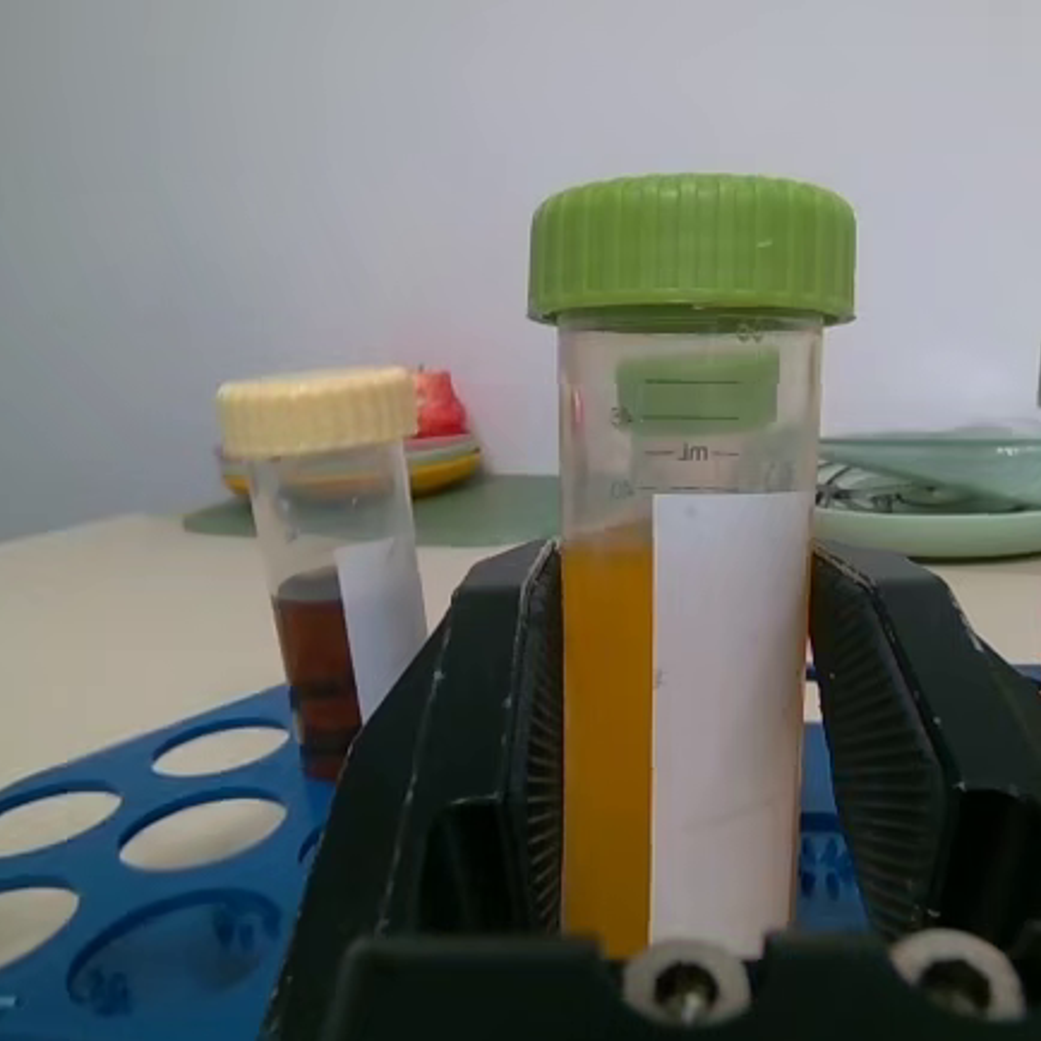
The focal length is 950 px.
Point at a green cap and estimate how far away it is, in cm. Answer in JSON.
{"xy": [639, 241], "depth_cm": 8.6}
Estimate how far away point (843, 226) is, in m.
0.09
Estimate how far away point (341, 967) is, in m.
0.06
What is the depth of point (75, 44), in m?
0.82
